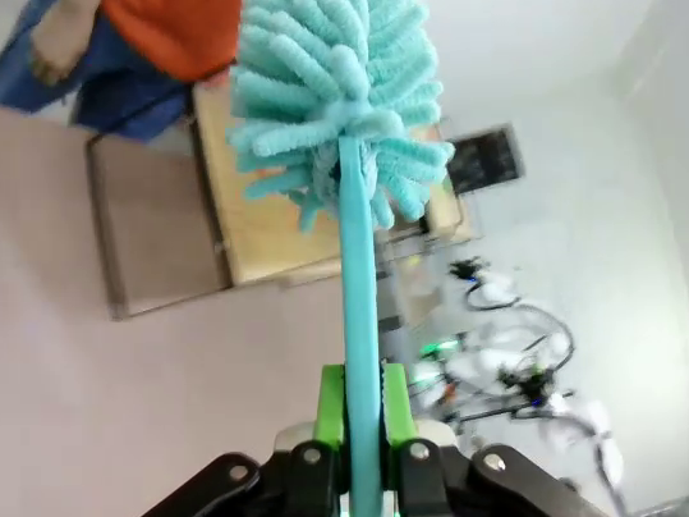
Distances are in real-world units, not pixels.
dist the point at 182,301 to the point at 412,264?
72.9 inches
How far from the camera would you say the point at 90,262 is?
17.1 inches
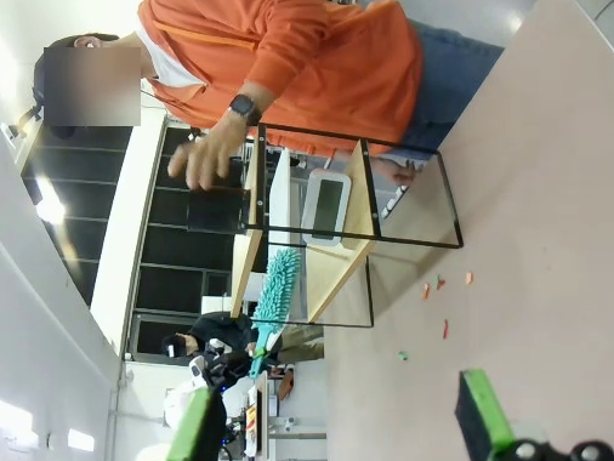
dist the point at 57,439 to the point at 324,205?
144.0 inches
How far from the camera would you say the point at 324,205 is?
30.4 inches
